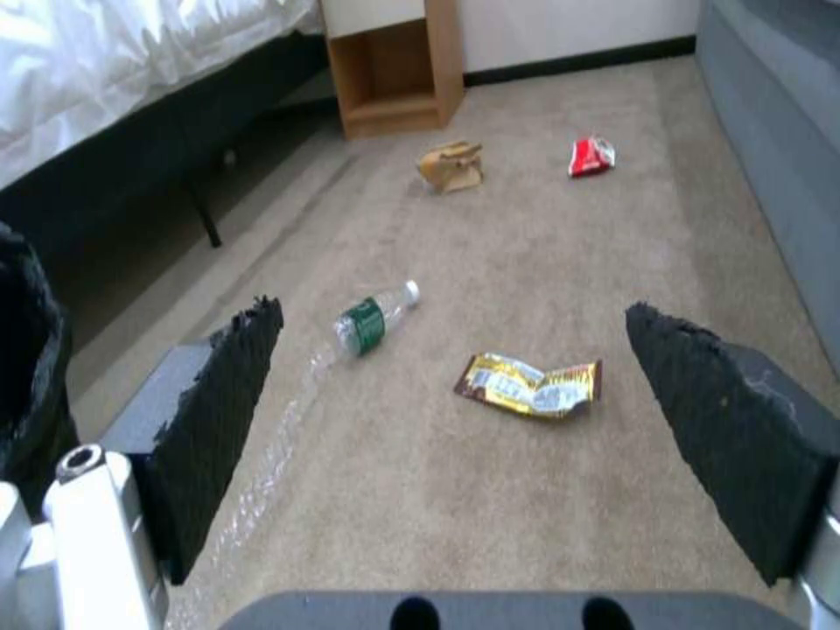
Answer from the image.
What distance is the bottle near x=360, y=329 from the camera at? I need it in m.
0.727 meters

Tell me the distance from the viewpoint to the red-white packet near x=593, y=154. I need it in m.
1.076 meters

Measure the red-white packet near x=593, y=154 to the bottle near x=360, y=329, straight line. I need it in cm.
72.2 centimeters

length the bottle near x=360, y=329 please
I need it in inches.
6.8 inches

